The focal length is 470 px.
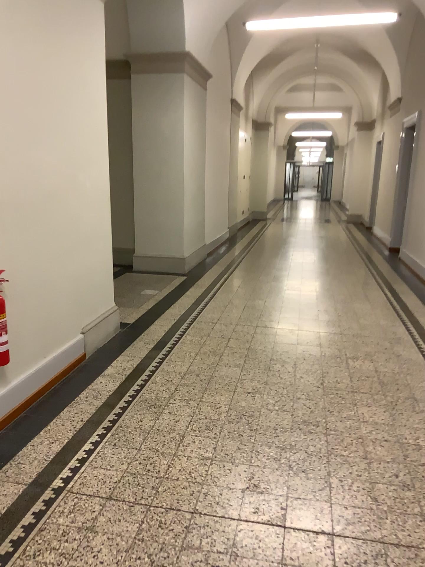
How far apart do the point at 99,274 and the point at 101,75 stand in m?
1.61

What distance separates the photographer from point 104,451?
251 centimetres

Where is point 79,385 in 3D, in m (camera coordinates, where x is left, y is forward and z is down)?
(0.91, 3.27, 0.75)

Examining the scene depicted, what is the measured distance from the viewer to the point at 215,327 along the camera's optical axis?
4.50 m

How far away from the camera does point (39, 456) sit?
2465 millimetres

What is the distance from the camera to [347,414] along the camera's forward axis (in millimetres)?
2947

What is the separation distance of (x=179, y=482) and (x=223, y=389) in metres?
1.04

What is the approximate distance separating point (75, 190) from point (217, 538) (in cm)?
257

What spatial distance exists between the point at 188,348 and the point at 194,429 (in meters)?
1.29

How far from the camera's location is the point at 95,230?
3.91m

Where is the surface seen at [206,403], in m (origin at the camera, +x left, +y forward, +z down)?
(0.04, 3.07, 0.82)

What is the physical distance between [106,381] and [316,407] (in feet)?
4.80

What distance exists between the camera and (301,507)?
6.97ft

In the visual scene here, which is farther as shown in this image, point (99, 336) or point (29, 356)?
point (99, 336)

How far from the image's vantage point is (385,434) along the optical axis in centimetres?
273

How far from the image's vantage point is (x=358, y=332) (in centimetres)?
443

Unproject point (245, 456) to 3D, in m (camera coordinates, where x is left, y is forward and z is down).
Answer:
(-0.18, 2.50, 0.95)

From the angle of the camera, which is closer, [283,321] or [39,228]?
[39,228]

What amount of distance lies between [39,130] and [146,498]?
2.26 meters

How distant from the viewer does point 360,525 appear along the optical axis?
2.03 metres

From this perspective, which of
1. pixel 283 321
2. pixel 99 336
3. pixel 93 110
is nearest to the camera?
pixel 93 110

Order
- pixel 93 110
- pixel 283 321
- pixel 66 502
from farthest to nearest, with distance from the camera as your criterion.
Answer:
pixel 283 321 → pixel 93 110 → pixel 66 502
